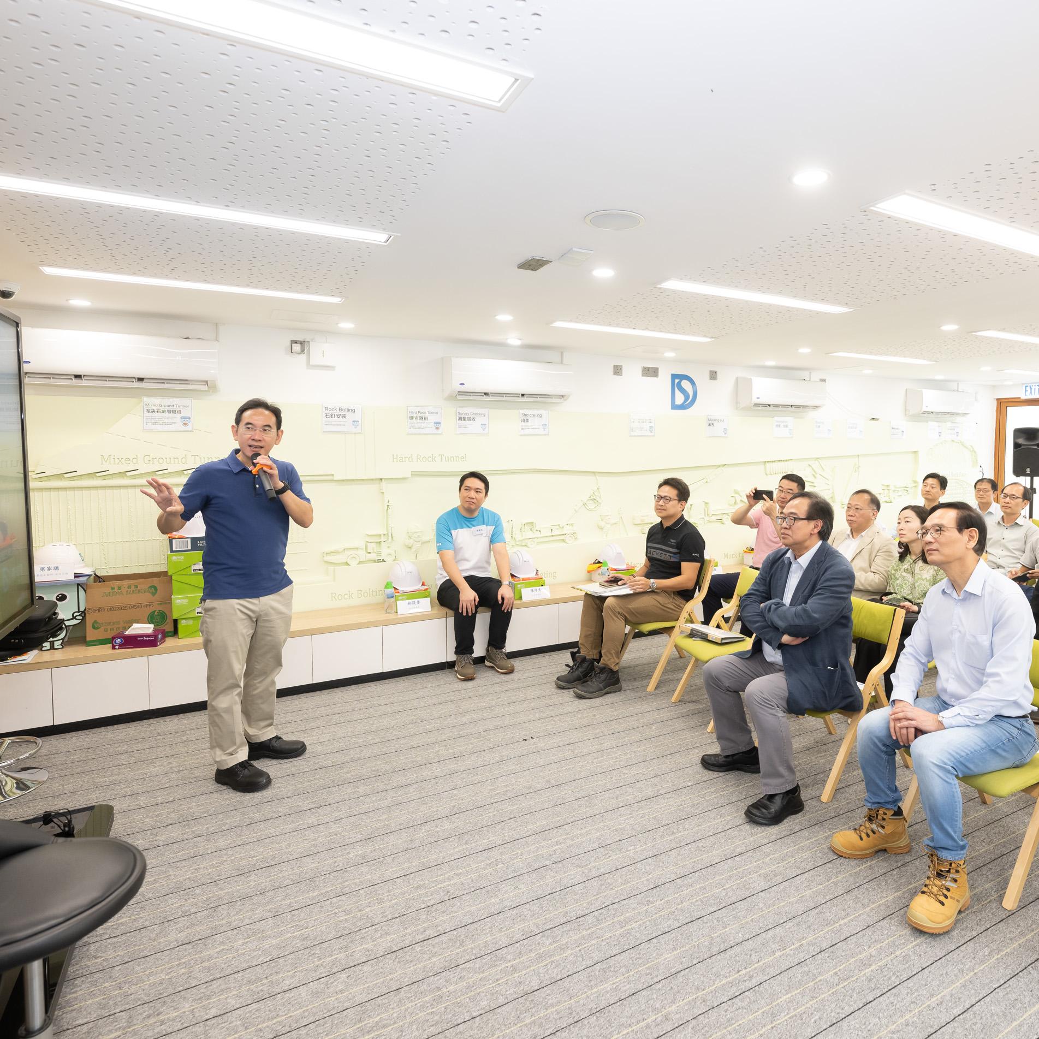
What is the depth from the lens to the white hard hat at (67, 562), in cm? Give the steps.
Edge pixels: (34, 569), (93, 570)
Actual span parallel to the image plane: about 36.2 cm
Apparent span = sqrt((93 - 34)^2 + (570 - 569)^2) = 59 px
Focal length: about 680 px
Depth = focal length * actual span / apparent span = 680 * 36.2 / 59 = 417.2 cm
